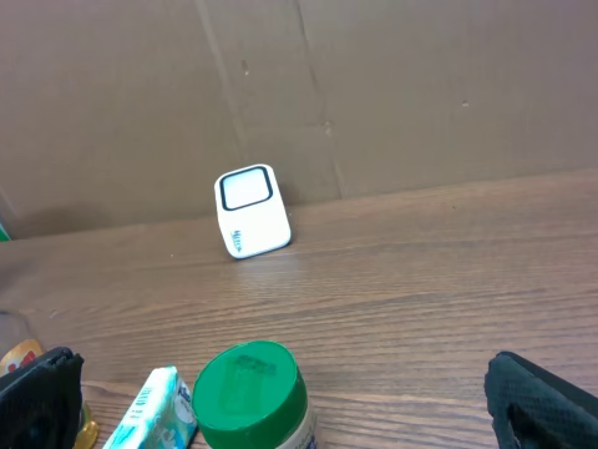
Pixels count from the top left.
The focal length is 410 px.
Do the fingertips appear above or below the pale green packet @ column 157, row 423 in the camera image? Above.
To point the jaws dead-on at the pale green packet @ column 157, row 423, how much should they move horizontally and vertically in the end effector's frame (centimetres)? 9.4 cm left, 16.8 cm down.
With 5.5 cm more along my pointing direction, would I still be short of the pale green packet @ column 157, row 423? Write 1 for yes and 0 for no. 1
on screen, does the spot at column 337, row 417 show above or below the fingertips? Below.
